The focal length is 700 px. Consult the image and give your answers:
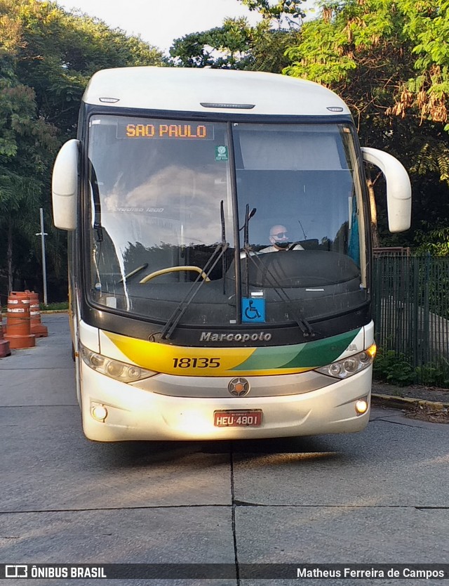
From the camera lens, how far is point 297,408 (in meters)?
5.77

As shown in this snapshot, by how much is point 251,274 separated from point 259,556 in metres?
2.40

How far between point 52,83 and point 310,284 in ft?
112

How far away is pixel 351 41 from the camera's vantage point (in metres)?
16.7

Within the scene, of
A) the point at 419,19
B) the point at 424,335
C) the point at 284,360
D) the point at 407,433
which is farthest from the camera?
the point at 419,19

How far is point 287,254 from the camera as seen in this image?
19.6 ft

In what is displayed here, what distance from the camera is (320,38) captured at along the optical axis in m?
17.0

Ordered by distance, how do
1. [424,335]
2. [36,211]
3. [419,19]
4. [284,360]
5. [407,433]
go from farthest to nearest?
[36,211], [419,19], [424,335], [407,433], [284,360]

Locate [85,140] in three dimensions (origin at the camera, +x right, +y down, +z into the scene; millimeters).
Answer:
(-1206, -1315, 6047)

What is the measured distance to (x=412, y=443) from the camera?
7141 millimetres

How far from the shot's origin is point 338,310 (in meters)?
5.96

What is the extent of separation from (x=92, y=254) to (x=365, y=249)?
2382mm

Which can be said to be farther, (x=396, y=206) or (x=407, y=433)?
(x=407, y=433)

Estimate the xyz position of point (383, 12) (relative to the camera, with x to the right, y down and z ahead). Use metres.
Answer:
(3.66, -6.44, 16.09)

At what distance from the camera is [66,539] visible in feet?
14.6

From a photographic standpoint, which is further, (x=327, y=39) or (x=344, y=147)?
(x=327, y=39)

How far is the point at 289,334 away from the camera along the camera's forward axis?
579 centimetres

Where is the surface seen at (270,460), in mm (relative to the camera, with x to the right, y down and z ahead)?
(421, 1532, 6391)

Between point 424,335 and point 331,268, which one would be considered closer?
point 331,268

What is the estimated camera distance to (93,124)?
6047 mm

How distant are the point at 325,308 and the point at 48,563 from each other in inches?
118

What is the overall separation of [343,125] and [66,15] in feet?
125

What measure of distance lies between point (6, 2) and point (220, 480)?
34.2 m
